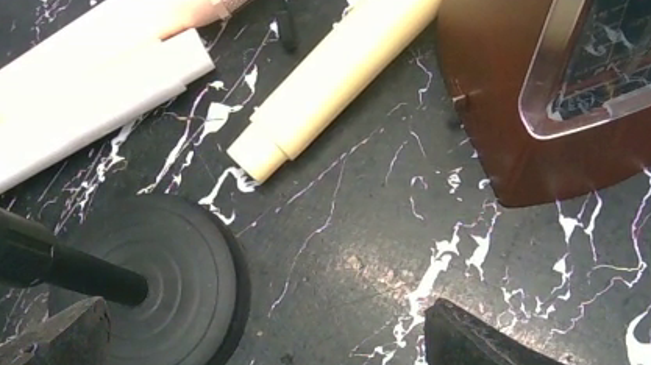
Query: Depth reading at the white microphone at (x=97, y=100)?
(A) 0.20m (B) 0.34m
Result: (B)
Query: Give the horizontal offset in the image from the fingertips to the white microphone at (x=97, y=100).
(A) 0.09m right (B) 0.09m left
Result: (B)
